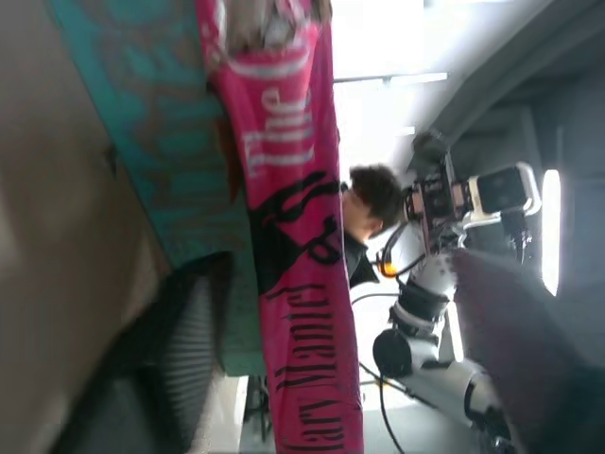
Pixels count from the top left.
- Point x=518, y=419 closer than point x=267, y=293? Write 1 for yes and 0 for no.
- 1
- What is the true 3D distance from point x=176, y=293 to point x=203, y=21 in cm? A rough figure will do. Answer in a sentence.
- From point x=176, y=293 to point x=203, y=21 it is 5 cm.
- Tell me if point x=195, y=92 is beyond 6 cm from the camera. Write 1 for yes and 0 for no.
- 1
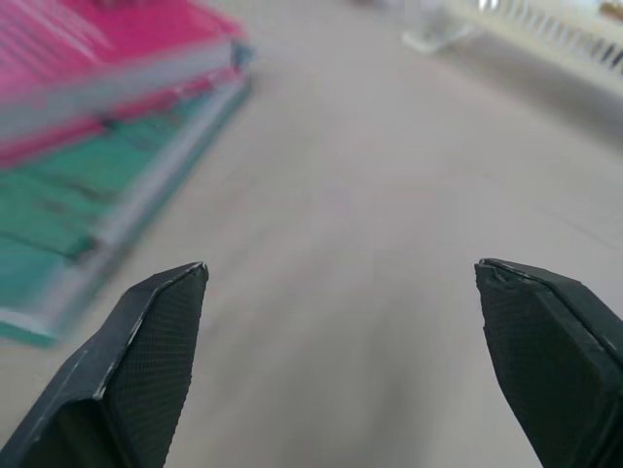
- Point x=55, y=264 closer than point x=169, y=393? Write 1 for yes and 0 for no.
- 0
- What is the true 3D distance from point x=37, y=256 to point x=110, y=324 in cm? A rough figure will do. Answer in a sentence.
- From point x=37, y=256 to point x=110, y=324 it is 11 cm.
- Tell me if point x=110, y=324 is beyond 12 cm from the camera. Write 1 for yes and 0 for no.
- 0
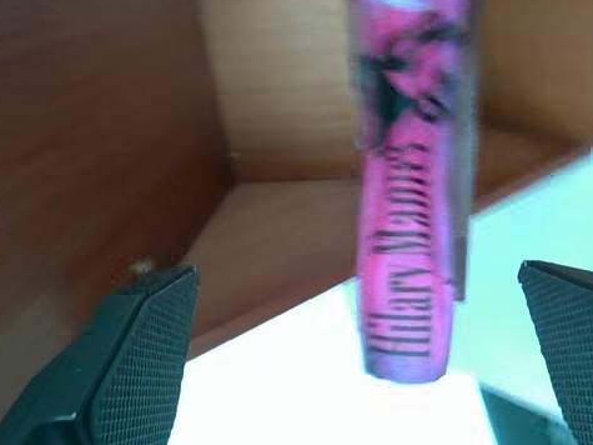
- Point x=75, y=376 closer than point x=405, y=233? Write 1 for yes and 0 for no.
- 1
- What is the true 3D distance from point x=405, y=233 to point x=63, y=395 in cm? A rough figure will do. Answer in a sentence.
- From point x=405, y=233 to point x=63, y=395 it is 9 cm.
- Tell me if point x=437, y=276 is beyond 8 cm from the camera. Write 1 for yes and 0 for no.
- 1
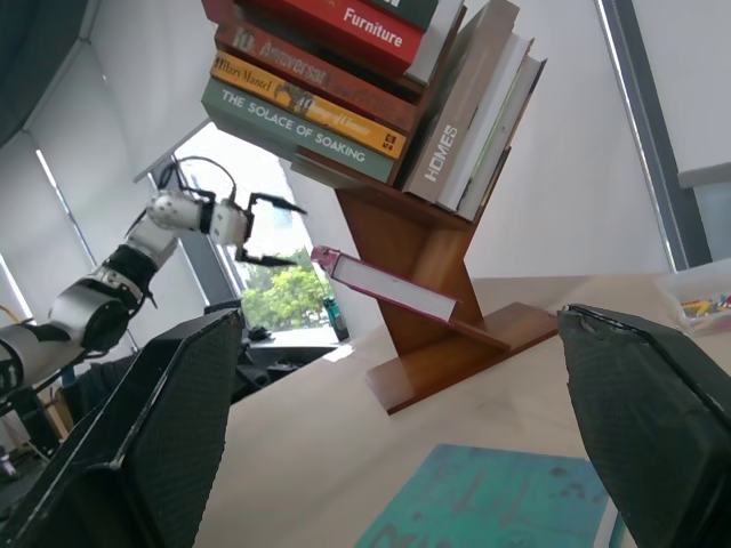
- Point x=225, y=110 closer than point x=637, y=400? Write 1 for yes and 0 for no.
- 0
- What is the true 3D distance from point x=637, y=400 to point x=608, y=474 in cm? A rough figure will do. Answer in a sentence.
- From point x=637, y=400 to point x=608, y=474 it is 2 cm.
- Tell me if point x=500, y=106 is beyond 23 cm from the camera. Write 1 for yes and 0 for no.
- 1
